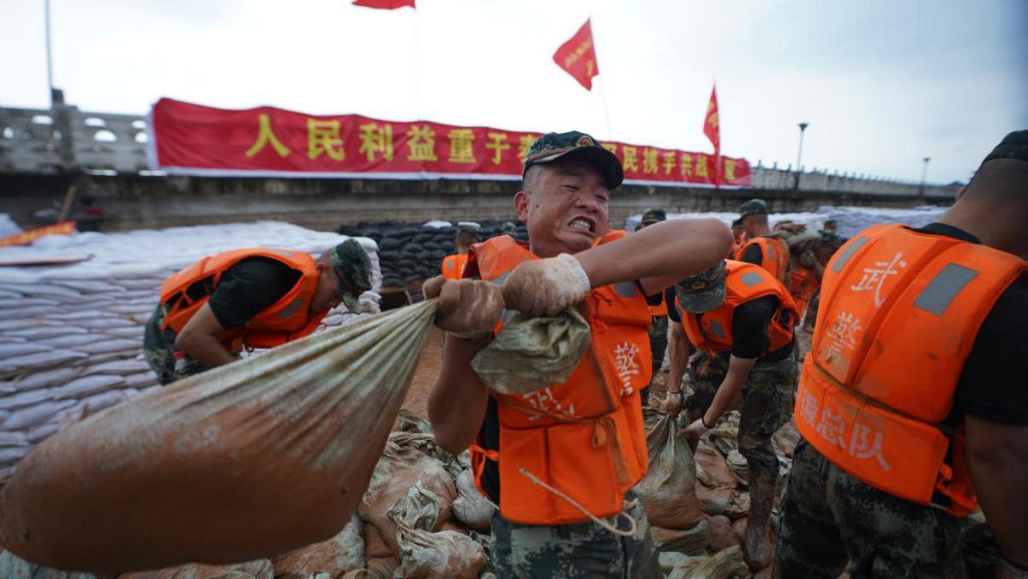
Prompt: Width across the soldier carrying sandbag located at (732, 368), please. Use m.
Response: Somewhere near 0.54 m.

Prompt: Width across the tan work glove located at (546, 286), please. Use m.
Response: Somewhere near 0.11 m.

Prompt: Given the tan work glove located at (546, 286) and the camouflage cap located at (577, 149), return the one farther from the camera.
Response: It would be the camouflage cap.

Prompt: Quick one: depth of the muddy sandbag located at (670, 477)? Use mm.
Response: That's 2111 mm.

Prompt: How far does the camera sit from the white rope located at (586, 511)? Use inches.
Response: I'd estimate 43 in.

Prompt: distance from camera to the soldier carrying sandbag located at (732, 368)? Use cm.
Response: That's 208 cm.

